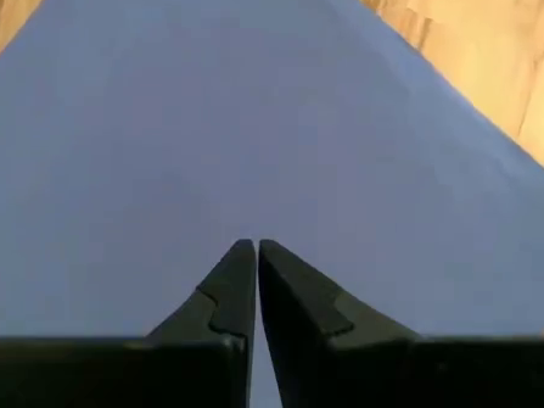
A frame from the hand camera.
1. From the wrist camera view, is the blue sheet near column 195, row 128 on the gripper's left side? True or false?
True.
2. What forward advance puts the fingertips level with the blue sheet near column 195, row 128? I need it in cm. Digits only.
9.4
